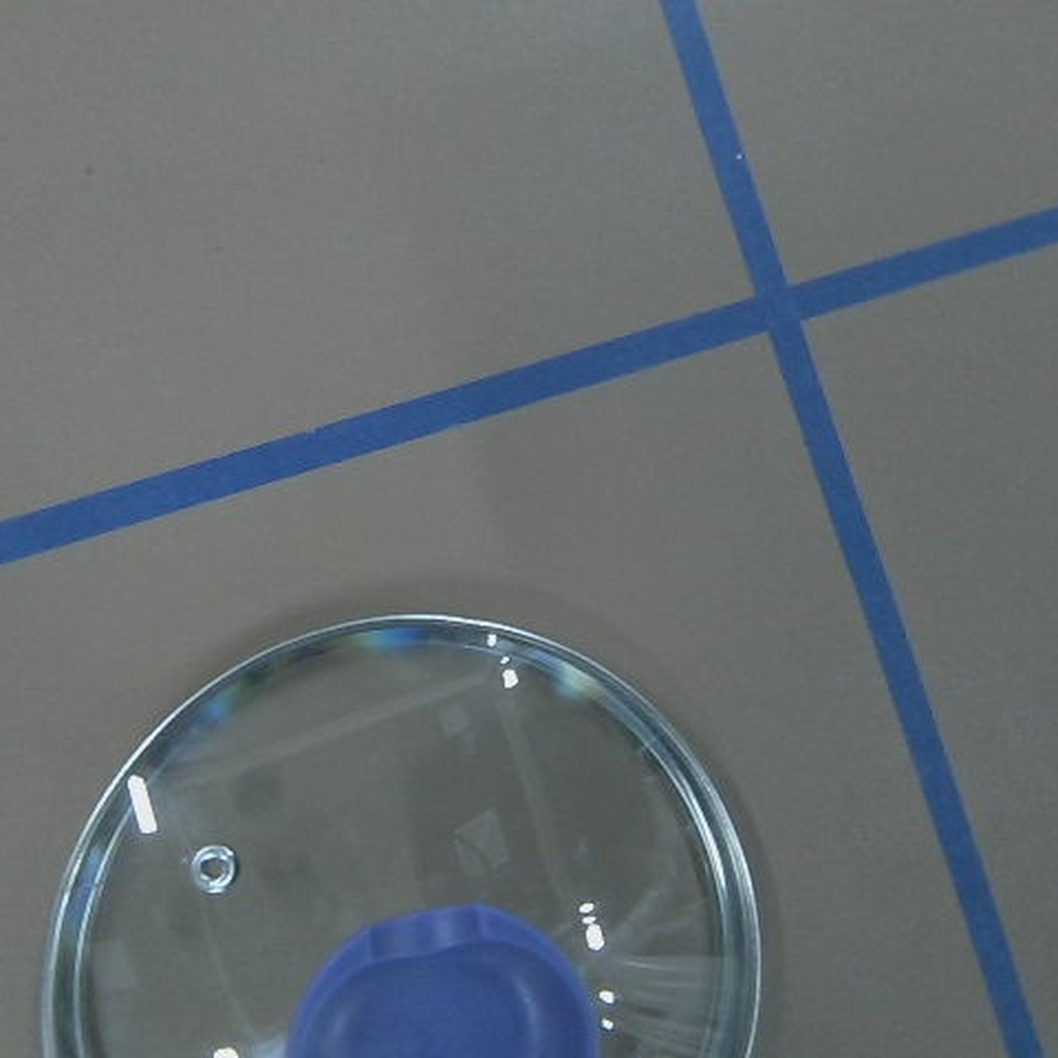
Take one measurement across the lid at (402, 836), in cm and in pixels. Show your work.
Actual size ≈ 16.5 cm
Edge pixels: (80, 836), (739, 836)
Size in pixels = 739 − 80 = 659 px
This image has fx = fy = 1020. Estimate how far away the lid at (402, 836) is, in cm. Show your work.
Depth = focal length × actual size ÷ size in pixels = 1020 × 16.5 ÷ 659 = 25.5 cm
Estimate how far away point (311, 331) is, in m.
0.260
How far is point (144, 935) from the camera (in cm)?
24.6
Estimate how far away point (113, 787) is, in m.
0.244
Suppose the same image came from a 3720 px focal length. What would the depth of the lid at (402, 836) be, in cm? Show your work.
Depth = focal length × actual size ÷ size in pixels = 3720 × 16.5 ÷ 659 = 93.1 cm
